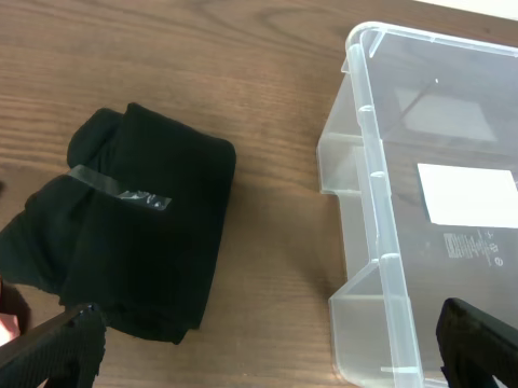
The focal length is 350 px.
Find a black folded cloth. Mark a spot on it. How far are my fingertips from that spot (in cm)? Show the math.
Where the fingertips would meet: pixel (260, 318), depth ≈ 9.5 cm
Black folded cloth: pixel (133, 232), depth ≈ 25.4 cm
Forward = object depth - fingertip depth = 25.4 - 9.5 = 15.9 cm
Right of the fingertips ≈ -9.4 cm
Down from the fingertips ≈ -0.6 cm
Straight-line distance = √(forward² + right² + down²) = √(15.9² + (-9.4)² + (-0.6)²) = 18.5 cm
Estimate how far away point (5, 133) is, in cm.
31.8
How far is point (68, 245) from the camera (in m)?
0.241
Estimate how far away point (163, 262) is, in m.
0.253
